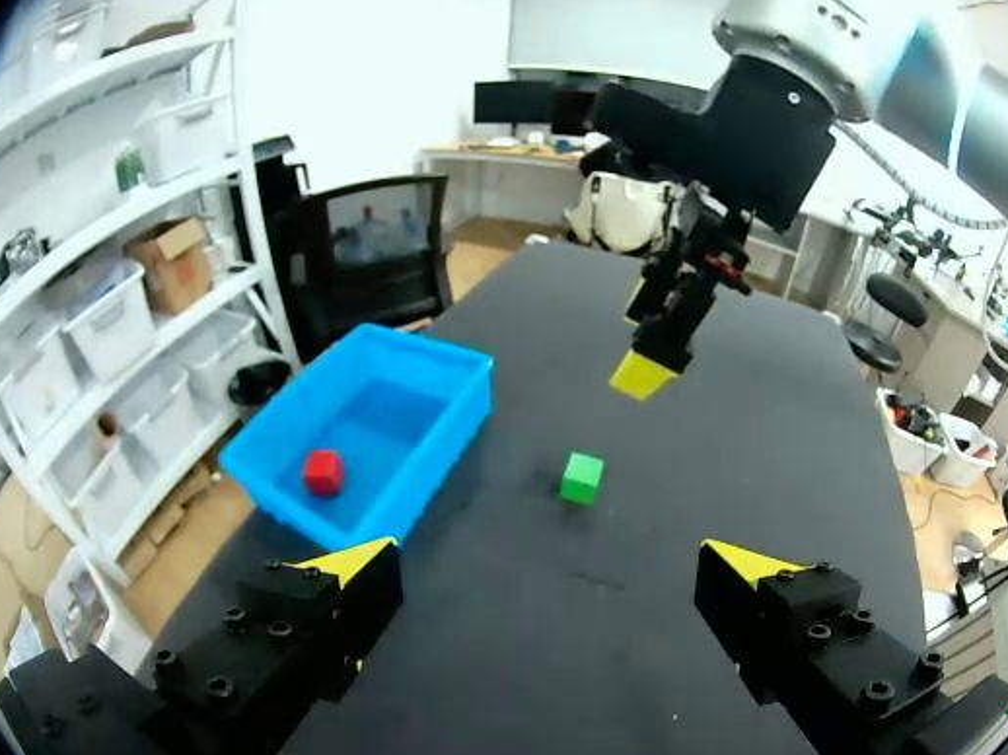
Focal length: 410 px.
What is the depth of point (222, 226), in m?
1.20
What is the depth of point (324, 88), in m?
1.40
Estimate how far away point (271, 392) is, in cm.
119.0
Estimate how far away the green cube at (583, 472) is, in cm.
36.0
